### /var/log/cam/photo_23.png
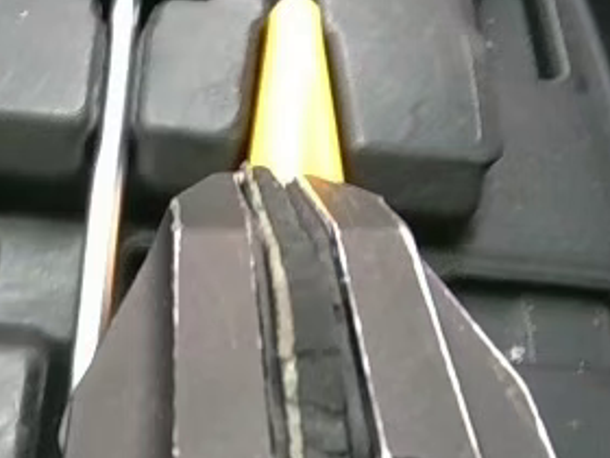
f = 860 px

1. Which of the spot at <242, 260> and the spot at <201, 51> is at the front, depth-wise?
That would be the spot at <242, 260>.
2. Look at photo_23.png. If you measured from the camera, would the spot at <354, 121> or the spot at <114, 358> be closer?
the spot at <114, 358>
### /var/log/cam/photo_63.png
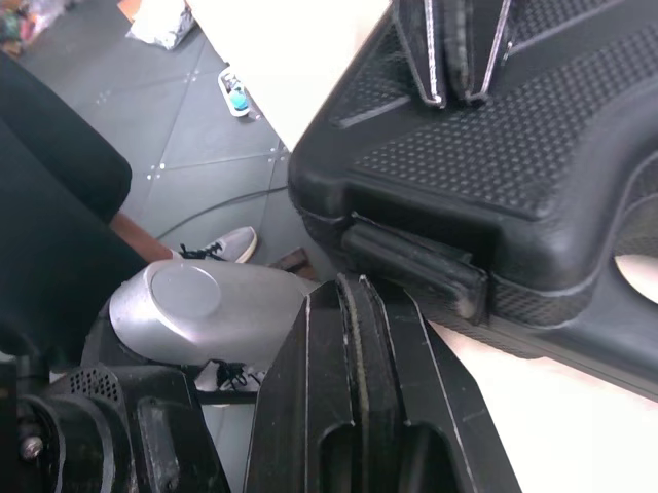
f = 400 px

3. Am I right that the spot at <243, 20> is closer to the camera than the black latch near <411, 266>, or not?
no
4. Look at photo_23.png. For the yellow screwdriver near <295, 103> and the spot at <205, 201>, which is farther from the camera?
The yellow screwdriver near <295, 103>, it's more distant.
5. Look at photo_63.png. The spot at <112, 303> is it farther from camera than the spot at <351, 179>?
yes
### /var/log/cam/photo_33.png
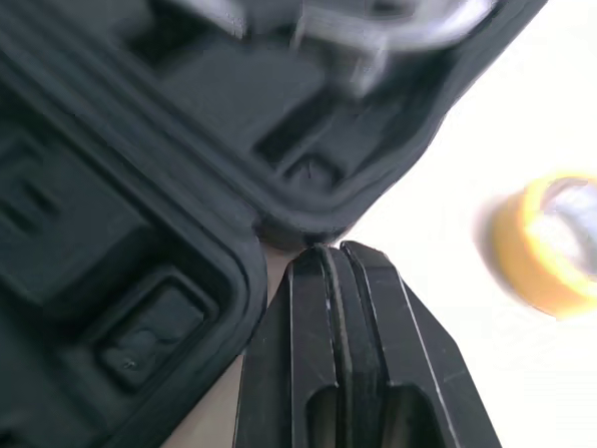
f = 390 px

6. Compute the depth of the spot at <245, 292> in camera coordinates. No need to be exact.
It's roughly 9 cm from the lens.
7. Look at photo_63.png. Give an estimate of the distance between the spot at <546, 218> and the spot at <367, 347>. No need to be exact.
My estimate is 4 cm.
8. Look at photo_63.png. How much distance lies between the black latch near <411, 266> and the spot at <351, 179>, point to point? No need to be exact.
Straight line: 2 cm.
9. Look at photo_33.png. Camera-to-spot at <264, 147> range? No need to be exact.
Estimated at 11 cm.
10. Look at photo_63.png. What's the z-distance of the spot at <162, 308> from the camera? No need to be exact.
Estimated at 31 cm.
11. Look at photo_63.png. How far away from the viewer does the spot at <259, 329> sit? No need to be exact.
Roughly 36 cm.
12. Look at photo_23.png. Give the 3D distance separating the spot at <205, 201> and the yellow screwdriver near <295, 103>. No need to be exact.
Somewhere around 4 cm.
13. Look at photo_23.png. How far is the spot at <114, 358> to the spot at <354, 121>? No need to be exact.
6 cm or so.
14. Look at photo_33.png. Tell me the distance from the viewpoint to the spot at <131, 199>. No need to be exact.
About 10 cm from the camera.
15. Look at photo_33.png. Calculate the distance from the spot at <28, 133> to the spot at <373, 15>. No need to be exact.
Around 12 cm.
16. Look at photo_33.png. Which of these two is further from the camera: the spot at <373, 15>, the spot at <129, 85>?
the spot at <373, 15>
